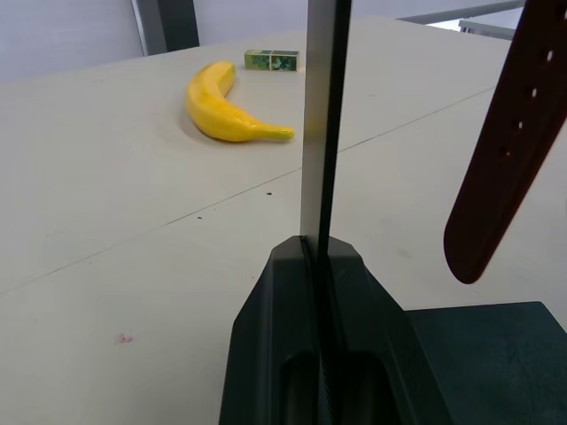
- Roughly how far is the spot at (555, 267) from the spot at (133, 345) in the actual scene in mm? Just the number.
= 205
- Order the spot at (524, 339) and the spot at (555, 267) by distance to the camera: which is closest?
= spot at (524, 339)
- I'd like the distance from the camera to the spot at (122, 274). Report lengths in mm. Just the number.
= 187
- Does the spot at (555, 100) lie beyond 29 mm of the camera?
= yes
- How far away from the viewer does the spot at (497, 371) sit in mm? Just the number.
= 100
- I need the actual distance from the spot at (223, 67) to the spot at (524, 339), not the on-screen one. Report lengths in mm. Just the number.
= 381
